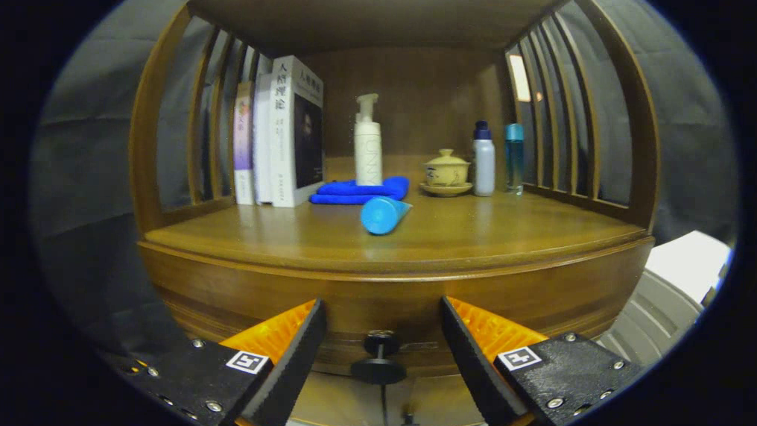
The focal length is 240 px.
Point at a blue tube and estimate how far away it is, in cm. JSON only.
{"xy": [385, 214], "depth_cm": 19.8}
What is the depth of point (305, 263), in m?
0.15
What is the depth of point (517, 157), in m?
0.38
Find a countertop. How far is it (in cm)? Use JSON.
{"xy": [492, 239], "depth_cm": 17.5}
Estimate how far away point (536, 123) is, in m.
0.35
